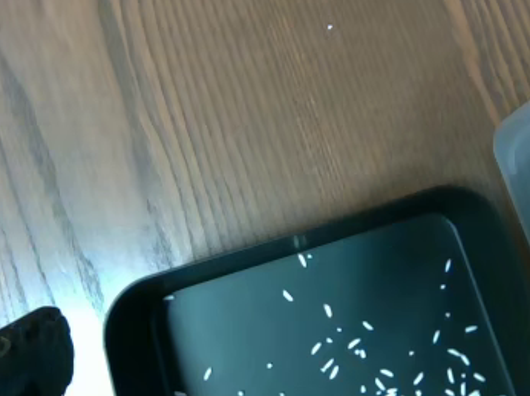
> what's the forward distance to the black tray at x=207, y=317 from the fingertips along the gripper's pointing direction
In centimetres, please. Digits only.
12
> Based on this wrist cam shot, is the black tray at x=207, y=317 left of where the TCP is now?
Yes
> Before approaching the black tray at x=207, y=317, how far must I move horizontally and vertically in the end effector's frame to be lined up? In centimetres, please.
left by 5 / down by 12
